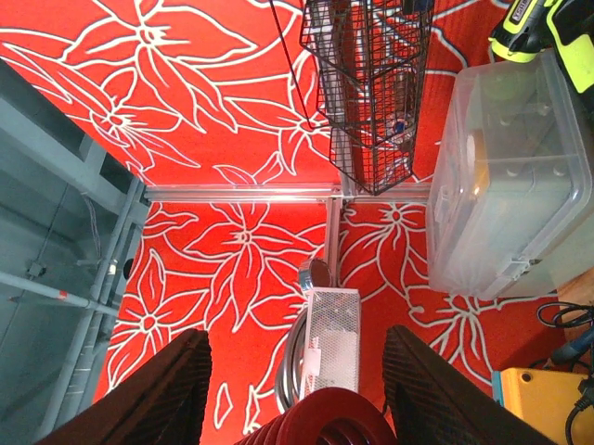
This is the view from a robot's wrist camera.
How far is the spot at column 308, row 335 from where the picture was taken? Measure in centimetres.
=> 58.6
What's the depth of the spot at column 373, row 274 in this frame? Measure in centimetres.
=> 78.1
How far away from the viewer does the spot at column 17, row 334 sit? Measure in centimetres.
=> 233.5
